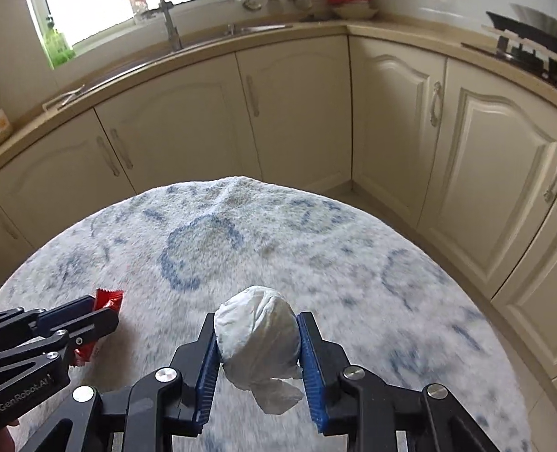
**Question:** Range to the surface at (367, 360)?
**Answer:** 14.4 cm

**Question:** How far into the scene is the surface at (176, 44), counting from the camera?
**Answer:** 95.8 cm

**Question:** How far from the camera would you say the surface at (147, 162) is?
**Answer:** 78.1 cm

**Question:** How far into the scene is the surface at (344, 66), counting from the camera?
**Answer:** 89.1 cm

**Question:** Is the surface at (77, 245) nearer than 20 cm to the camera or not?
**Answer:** no

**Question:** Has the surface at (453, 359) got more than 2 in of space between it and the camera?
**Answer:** yes

